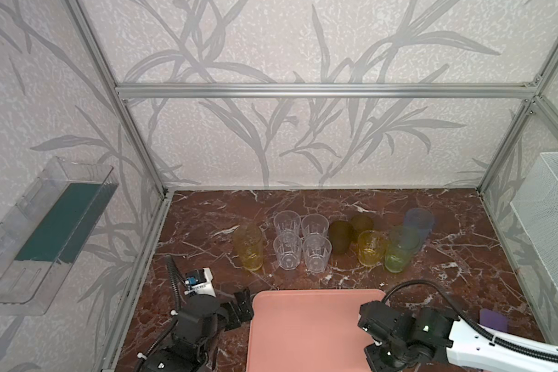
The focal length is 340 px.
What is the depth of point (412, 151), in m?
1.176
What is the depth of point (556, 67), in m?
0.901
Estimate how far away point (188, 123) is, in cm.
107.5
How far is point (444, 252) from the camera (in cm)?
107.3
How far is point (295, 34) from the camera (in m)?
0.872
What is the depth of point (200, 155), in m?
1.173
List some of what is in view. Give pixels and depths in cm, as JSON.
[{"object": "blue frosted plastic cup", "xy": [416, 222], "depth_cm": 100.4}, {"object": "yellow tall glass", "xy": [246, 237], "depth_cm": 108.6}]
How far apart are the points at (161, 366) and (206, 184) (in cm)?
83.1
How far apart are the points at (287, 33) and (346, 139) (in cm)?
38.5
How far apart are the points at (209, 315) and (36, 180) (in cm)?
48.7
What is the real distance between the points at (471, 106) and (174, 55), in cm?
87.4
